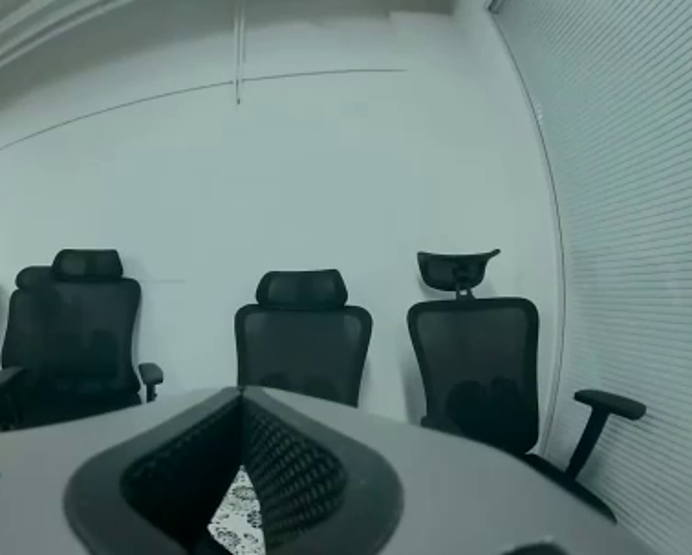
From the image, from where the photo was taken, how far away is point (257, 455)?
9.2 cm

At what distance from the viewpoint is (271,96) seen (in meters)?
1.190

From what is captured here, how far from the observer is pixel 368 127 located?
124.8 cm

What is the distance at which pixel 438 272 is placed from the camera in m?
1.180

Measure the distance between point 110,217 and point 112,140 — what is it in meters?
0.472

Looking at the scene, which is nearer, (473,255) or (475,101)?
(473,255)

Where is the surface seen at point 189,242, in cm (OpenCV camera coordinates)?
(-70.3, -15.8, 111.4)

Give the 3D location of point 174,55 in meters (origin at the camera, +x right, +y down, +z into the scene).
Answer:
(-0.896, -1.321, 1.114)

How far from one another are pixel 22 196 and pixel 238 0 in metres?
1.942

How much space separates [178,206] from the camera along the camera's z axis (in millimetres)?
1106

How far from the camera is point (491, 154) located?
132.2 cm

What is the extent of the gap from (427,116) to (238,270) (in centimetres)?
117.2

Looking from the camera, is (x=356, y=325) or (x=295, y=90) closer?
(x=356, y=325)

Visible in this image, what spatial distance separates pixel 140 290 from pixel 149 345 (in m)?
0.277

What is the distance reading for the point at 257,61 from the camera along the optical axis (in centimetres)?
118.5

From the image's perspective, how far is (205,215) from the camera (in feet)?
3.701
